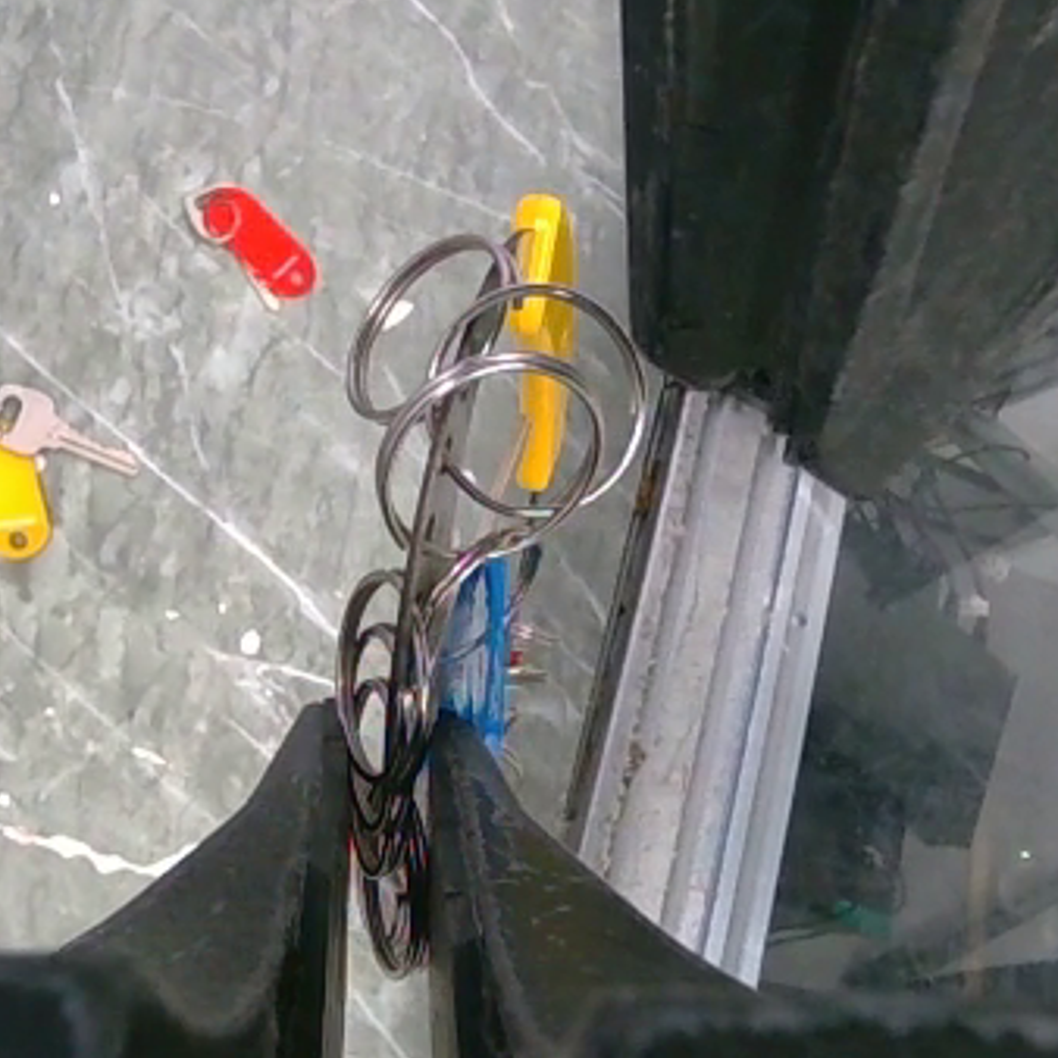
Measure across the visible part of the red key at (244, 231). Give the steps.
Real span ~ 5.4 cm
Endpoints: (204, 191), (308, 295)
Apparent span = sqrt((308 - 204)**2 + (295 - 191)**2) = 147 px
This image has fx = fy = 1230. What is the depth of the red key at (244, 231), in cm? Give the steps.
Depth = focal length * real span / apparent span = 1230 * 5.4 / 147 = 45.2 cm
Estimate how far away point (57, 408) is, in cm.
42.0
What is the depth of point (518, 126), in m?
0.518
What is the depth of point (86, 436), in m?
0.422
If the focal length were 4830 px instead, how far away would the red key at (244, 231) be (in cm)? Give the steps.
Depth = focal length * real span / apparent span = 4830 * 5.4 / 147 = 177.4 cm
